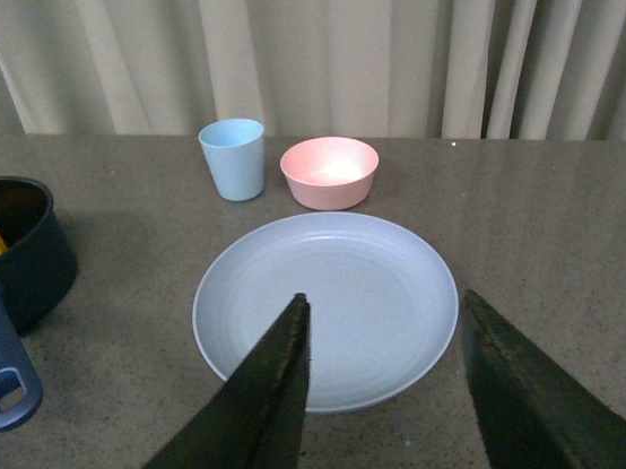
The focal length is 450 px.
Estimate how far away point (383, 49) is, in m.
0.616
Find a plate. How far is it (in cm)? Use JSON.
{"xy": [381, 291], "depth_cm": 41.9}
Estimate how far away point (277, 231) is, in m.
0.465
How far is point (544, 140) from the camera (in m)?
0.698
